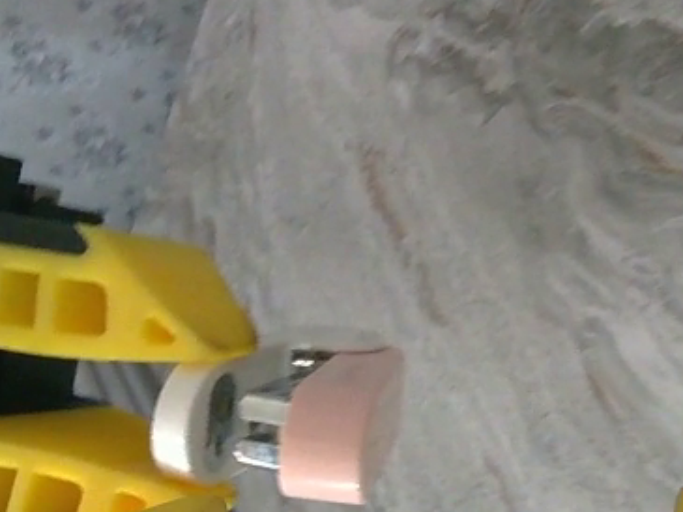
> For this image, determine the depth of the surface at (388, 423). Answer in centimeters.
From the viewpoint of this photo, the surface at (388, 423) is 15.3 centimeters away.
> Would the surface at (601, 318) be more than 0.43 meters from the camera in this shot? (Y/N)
N
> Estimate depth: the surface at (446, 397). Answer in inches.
Along the camera's viewing axis, the surface at (446, 397) is 11.9 inches out.
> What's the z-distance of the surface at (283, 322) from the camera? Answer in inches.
From the lens, the surface at (283, 322) is about 16.7 inches away.
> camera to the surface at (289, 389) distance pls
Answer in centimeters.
From the viewpoint of this photo, the surface at (289, 389) is 15.1 centimeters away.
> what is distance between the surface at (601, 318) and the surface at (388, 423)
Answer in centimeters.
Straight-line distance, the surface at (601, 318) to the surface at (388, 423): 12.1 centimeters.
